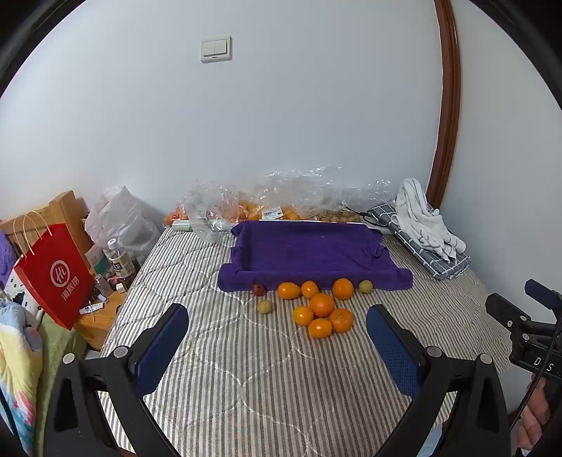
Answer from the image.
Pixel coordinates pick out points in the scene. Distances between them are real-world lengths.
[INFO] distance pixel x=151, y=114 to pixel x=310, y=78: 496mm.
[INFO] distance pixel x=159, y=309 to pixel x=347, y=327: 331mm.
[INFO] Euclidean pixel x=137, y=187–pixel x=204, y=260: 433mm.
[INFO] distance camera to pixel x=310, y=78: 490mm.
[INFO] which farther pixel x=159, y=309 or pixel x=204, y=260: Pixel x=204, y=260.
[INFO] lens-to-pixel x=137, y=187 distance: 630mm.
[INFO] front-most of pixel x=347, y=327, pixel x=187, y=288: Pixel x=347, y=327.
